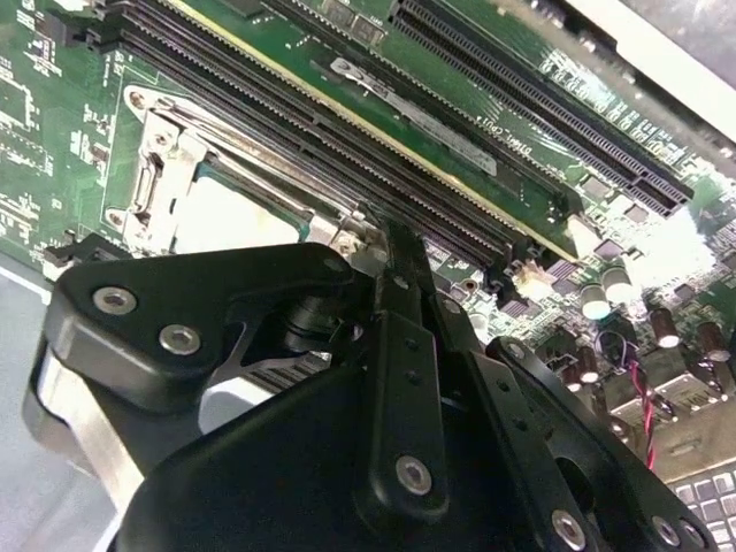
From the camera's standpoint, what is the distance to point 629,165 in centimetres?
11.4

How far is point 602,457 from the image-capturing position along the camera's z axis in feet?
0.30

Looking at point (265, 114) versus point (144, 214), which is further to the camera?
point (144, 214)

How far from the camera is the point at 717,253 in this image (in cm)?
13.5

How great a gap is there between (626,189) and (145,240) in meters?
0.17

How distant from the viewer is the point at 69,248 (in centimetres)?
19.3

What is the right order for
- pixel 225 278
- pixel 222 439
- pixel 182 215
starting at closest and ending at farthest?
pixel 222 439 < pixel 225 278 < pixel 182 215

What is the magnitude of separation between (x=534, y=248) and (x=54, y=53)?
16.2 cm

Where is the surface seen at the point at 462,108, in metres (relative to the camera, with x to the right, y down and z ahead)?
(0.027, -0.046, 0.126)

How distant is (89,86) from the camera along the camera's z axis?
149 millimetres

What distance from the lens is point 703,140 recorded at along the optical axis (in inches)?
4.60

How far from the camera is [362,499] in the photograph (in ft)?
0.20

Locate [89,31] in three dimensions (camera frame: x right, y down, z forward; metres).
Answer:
(-0.075, -0.065, 0.121)

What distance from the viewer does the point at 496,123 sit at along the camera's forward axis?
0.13 m

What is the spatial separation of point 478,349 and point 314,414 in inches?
2.07

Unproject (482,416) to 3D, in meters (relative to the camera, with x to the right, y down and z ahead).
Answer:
(0.022, 0.027, 0.085)

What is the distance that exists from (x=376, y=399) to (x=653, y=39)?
0.06m

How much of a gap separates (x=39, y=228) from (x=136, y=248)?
0.05m

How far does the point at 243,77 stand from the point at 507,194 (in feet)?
0.27

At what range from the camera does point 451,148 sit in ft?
0.37

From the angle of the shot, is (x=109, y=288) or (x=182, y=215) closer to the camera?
(x=109, y=288)

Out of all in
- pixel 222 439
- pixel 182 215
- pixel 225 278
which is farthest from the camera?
pixel 182 215

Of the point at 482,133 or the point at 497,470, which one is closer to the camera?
the point at 497,470
